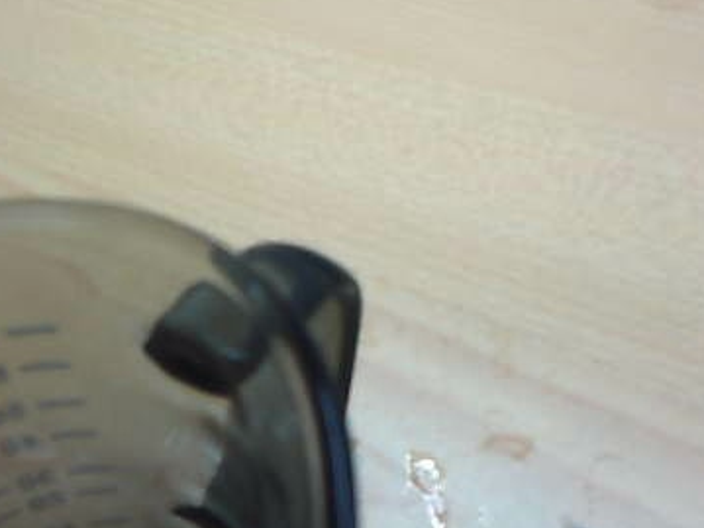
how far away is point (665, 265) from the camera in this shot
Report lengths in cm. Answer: approximately 15.5 cm
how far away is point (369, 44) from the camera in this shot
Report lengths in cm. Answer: approximately 20.4 cm
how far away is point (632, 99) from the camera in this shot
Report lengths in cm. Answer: approximately 18.6 cm
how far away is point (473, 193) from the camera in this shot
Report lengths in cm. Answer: approximately 16.8 cm
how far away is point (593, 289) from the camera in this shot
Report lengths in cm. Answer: approximately 15.2 cm
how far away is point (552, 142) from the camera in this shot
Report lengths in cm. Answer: approximately 17.7 cm
